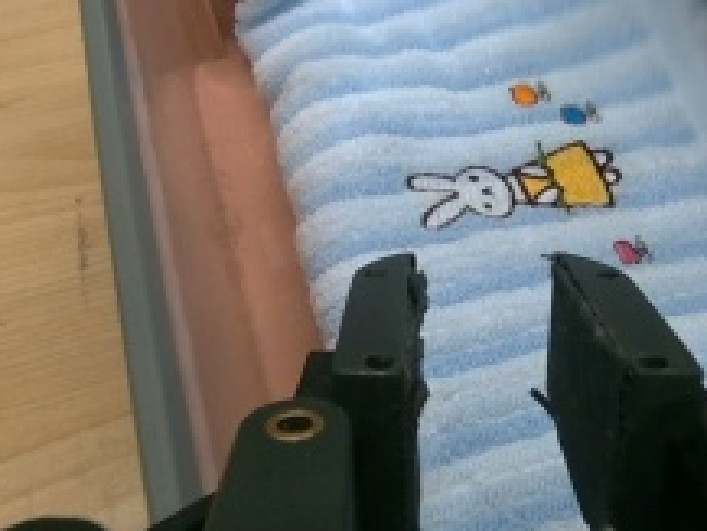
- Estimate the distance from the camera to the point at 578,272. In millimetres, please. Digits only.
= 95
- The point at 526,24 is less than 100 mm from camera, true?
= no
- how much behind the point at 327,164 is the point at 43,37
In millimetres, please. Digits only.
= 85
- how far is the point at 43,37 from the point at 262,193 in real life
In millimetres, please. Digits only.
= 124
